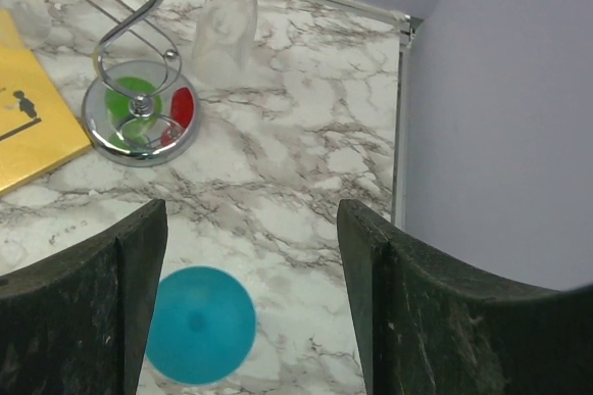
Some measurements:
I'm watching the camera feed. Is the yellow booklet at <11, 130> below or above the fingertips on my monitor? Above.
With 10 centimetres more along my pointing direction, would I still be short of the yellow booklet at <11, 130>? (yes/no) Yes.
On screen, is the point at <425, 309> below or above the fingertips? Below.
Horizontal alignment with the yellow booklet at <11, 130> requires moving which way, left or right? left
